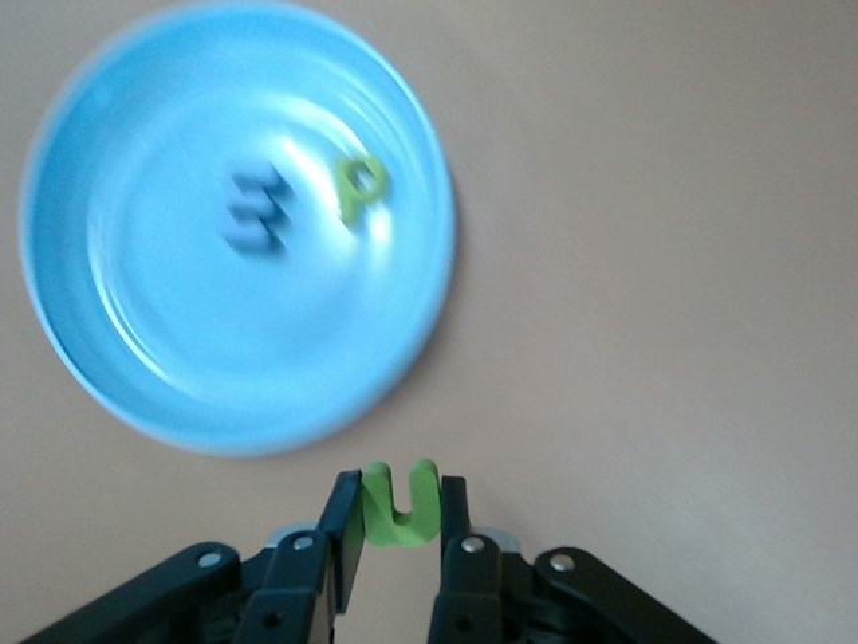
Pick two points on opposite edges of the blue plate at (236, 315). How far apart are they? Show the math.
Actual size ≈ 20.0 cm
Edges: (22, 230), (453, 230)
Apparent size = 453 - 22 = 431 px
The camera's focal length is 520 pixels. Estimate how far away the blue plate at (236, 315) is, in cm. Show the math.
Depth = focal length · actual size / apparent size = 520 · 20.0 / 431 = 24.1 cm
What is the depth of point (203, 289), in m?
0.25
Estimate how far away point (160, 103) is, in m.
0.25
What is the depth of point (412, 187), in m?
0.23
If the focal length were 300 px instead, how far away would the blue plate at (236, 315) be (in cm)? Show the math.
Depth = focal length · actual size / apparent size = 300 · 20.0 / 431 = 13.9 cm
